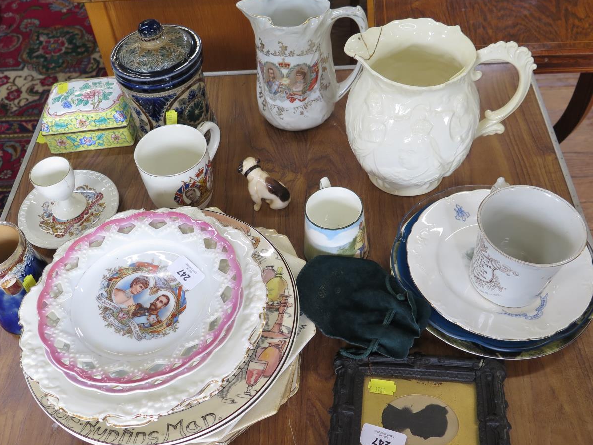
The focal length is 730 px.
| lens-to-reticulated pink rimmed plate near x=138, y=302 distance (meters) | 0.71 |
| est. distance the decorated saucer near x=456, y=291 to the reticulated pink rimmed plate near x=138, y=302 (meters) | 0.32 |
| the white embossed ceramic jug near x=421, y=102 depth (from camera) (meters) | 0.72 |
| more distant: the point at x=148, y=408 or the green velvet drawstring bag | green velvet drawstring bag |
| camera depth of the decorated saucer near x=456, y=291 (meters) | 0.73 |
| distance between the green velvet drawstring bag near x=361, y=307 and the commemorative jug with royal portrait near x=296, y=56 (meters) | 0.29 |
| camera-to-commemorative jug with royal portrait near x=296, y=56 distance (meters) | 0.81 |
